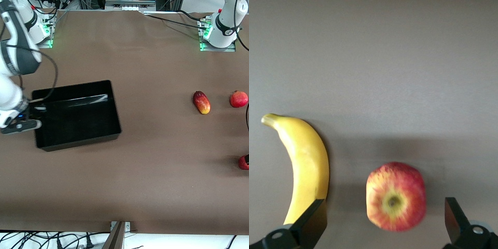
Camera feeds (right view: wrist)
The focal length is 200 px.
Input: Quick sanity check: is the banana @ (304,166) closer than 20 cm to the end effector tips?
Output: Yes.
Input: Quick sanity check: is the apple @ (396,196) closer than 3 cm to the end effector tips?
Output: No.
